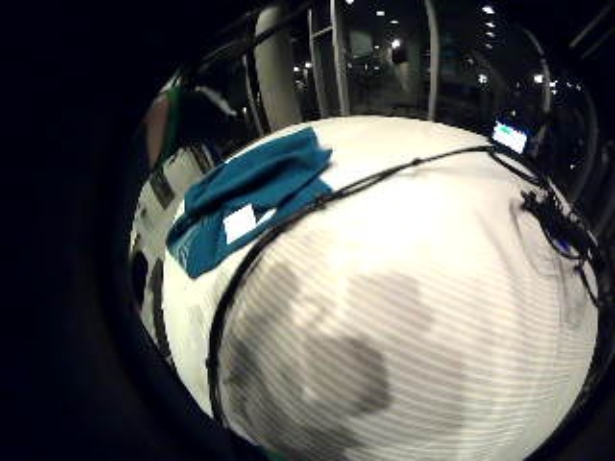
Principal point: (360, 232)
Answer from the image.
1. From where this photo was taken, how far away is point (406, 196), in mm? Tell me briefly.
In camera coordinates, point (406, 196) has a depth of 173 millimetres.
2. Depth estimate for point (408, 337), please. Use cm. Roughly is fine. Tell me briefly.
Point (408, 337) lies at roughly 8 centimetres from the camera.
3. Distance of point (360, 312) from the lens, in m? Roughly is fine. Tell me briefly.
The camera is separated from point (360, 312) by 0.10 metres.
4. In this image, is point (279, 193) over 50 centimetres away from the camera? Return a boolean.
false
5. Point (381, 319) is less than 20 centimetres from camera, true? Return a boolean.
true
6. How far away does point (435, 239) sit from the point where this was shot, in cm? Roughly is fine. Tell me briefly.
The camera is separated from point (435, 239) by 13 centimetres.
